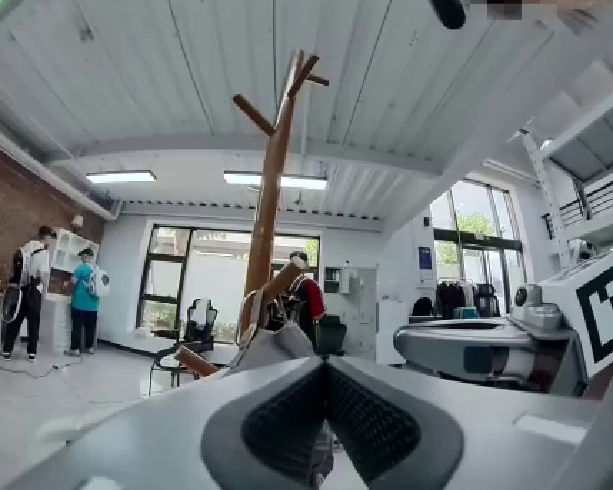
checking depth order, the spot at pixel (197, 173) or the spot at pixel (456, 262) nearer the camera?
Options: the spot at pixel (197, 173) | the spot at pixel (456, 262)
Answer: the spot at pixel (197, 173)
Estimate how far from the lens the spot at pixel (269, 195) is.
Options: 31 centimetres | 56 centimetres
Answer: 31 centimetres
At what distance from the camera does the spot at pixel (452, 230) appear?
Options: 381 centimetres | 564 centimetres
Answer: 381 centimetres
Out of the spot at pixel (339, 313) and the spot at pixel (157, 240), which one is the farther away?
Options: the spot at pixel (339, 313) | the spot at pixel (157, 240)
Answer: the spot at pixel (157, 240)
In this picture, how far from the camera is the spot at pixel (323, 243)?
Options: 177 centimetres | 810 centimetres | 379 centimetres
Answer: 379 centimetres
